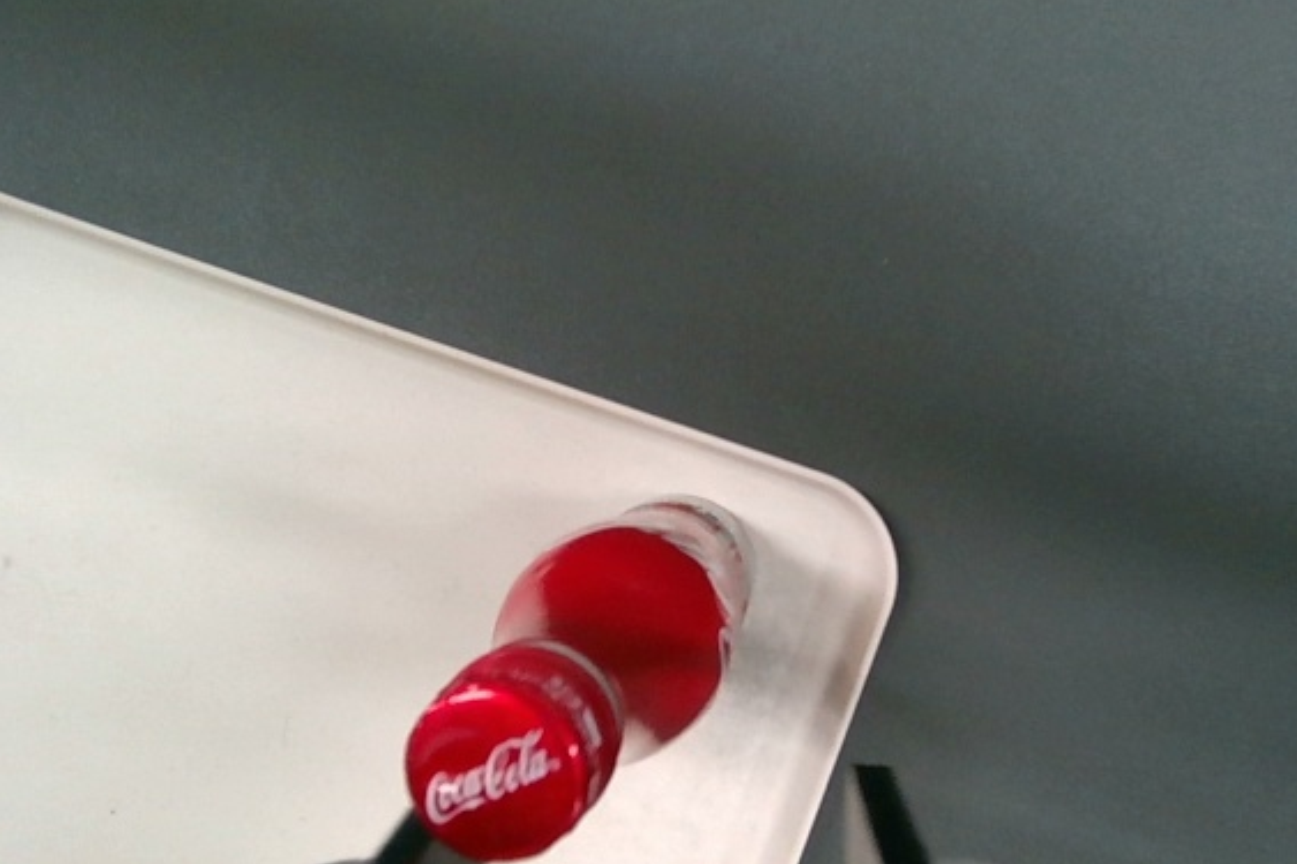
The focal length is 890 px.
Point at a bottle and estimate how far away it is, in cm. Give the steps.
Pixel: (618, 623)
Edge pixels: (509, 591), (651, 752)
Span in the image = sqrt((651 - 509)**2 + (752 - 591)**2) = 215 px
Real span ~ 4.7 cm
Distance from the camera = focal length * real span / span in the image = 890 * 4.7 / 215 = 19.5 cm
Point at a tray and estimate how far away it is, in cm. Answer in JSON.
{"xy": [254, 508], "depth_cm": 32.0}
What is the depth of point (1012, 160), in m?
0.298
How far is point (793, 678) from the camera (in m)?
0.311
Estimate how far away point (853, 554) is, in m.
0.307
